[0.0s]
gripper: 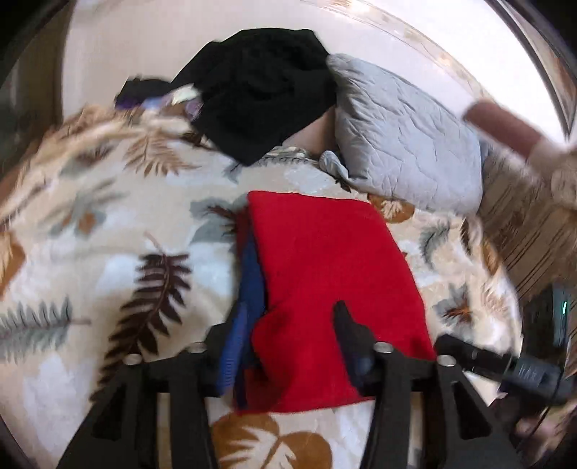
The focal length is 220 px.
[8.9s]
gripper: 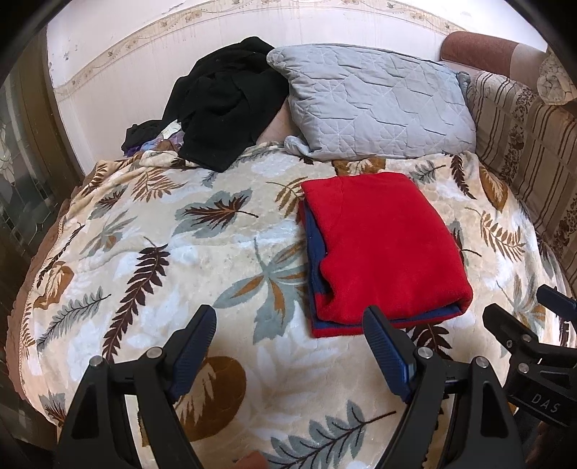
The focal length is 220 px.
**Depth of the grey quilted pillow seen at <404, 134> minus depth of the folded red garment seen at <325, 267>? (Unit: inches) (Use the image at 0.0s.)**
roughly 8 inches

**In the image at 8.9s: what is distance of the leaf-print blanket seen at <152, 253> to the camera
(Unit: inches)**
roughly 12 inches

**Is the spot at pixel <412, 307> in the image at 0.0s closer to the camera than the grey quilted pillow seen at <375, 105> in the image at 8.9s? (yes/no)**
yes

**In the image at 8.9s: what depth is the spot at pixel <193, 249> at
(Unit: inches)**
roughly 12 inches

